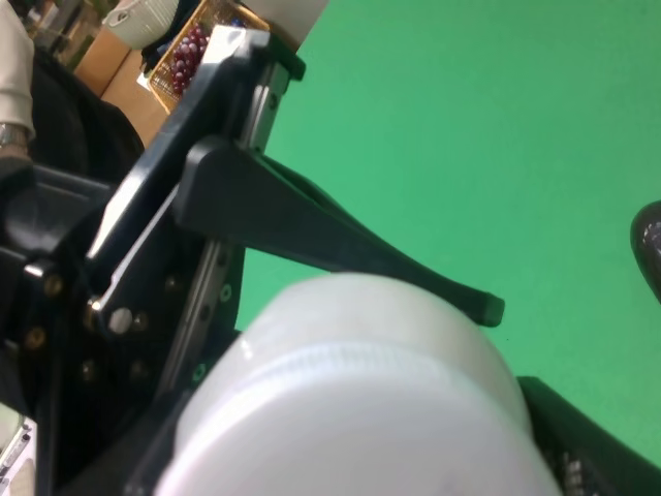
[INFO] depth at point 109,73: 296.8 cm
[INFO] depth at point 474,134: 51.5 cm
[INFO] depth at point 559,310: 40.2 cm
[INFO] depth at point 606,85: 45.3 cm
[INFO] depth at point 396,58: 63.0 cm
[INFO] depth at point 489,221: 46.7 cm
